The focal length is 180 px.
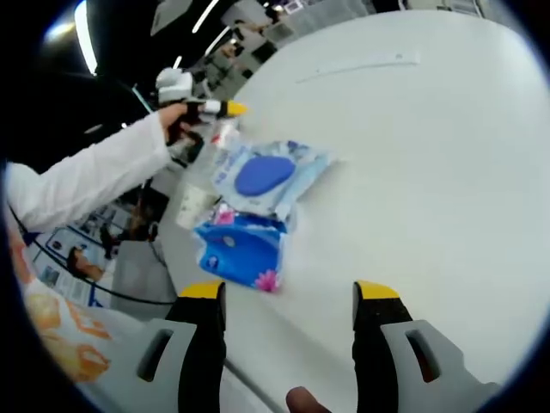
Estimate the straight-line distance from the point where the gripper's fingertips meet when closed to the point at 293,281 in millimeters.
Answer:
52

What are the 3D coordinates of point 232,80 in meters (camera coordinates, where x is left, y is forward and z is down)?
(1.181, 3.365, -2.781)

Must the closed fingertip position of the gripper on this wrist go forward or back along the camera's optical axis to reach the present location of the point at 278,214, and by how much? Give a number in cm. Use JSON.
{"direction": "forward", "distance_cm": 3.3}

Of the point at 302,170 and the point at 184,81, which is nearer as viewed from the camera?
the point at 302,170

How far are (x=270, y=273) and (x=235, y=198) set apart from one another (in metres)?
0.113

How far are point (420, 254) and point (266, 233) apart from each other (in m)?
0.146

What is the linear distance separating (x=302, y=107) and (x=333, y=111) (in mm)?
81

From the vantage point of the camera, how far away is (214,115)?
297 millimetres

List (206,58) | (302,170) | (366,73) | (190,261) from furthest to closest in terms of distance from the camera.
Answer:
1. (206,58)
2. (190,261)
3. (366,73)
4. (302,170)

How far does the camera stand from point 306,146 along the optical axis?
24.2 cm

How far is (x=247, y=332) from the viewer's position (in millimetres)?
174

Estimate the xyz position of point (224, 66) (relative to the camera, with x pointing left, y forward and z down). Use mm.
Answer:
(1334, 3092, -3040)

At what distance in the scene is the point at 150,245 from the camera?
1.591 ft

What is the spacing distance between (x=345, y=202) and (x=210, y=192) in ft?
1.012

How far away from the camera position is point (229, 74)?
325.0 centimetres

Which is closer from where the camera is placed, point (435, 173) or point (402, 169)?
point (435, 173)

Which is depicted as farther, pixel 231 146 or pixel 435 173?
pixel 231 146

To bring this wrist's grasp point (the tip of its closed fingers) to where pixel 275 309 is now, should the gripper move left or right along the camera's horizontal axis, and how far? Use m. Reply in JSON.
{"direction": "left", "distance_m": 0.021}

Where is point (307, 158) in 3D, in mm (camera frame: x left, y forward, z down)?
(-28, 219, -53)

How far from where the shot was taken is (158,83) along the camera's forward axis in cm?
22.0

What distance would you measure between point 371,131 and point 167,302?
47.9cm

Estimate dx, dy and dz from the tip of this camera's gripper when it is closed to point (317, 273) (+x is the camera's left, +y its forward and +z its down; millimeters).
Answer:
(-20, 34, 12)

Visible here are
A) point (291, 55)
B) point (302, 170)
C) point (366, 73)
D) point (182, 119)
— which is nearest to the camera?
point (302, 170)

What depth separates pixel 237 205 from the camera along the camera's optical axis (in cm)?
22.3

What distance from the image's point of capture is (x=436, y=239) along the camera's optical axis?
0.106 metres

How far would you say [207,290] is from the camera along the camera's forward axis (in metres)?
0.086
